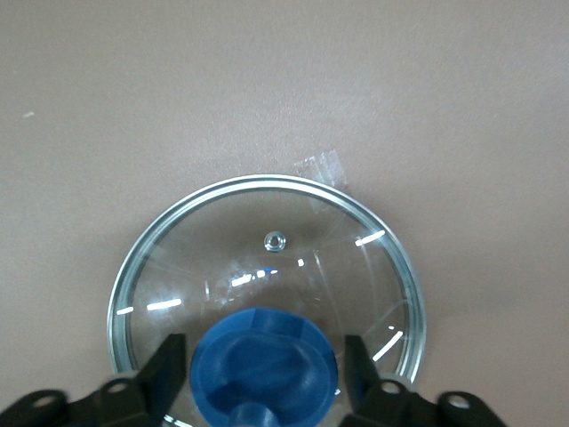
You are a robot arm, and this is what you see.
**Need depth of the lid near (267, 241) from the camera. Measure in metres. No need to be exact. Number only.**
0.18

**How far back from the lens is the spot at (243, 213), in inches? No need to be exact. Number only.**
7

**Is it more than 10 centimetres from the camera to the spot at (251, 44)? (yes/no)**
Yes

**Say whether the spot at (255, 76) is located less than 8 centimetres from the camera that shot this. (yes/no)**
No

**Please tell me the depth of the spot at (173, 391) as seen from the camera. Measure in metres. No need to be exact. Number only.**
0.14

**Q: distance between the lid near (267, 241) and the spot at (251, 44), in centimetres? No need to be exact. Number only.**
10

